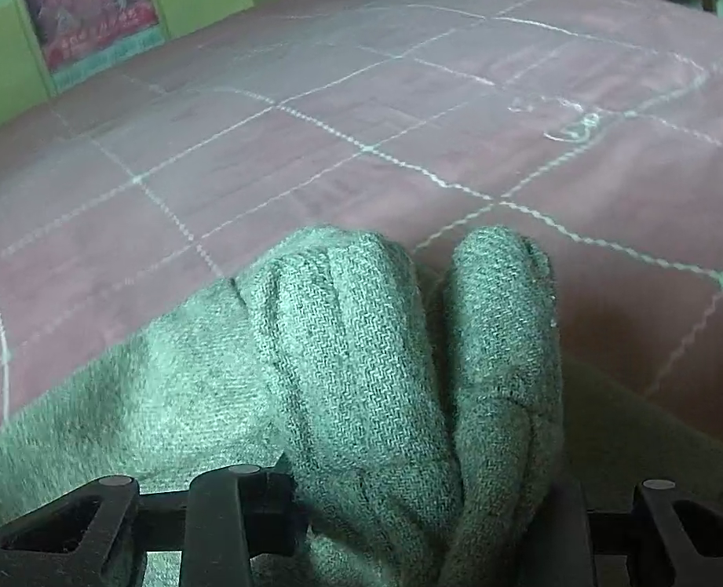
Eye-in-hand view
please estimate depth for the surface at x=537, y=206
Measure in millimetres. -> 366 mm or so.
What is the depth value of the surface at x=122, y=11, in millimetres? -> That's 1660 mm.
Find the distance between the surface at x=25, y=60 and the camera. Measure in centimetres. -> Looks like 153 cm.
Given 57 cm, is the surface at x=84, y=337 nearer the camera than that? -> Yes
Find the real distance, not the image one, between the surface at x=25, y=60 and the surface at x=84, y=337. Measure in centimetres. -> Just about 162 cm.
